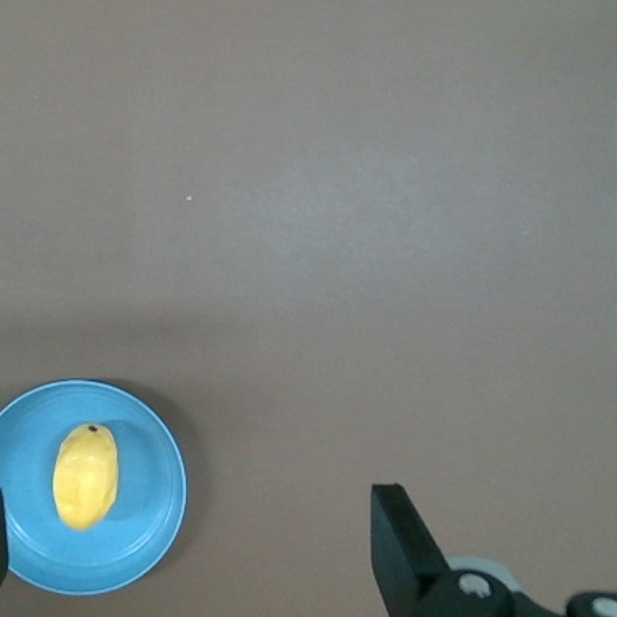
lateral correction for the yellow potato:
left by 10.7 centimetres
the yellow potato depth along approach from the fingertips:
33.9 centimetres
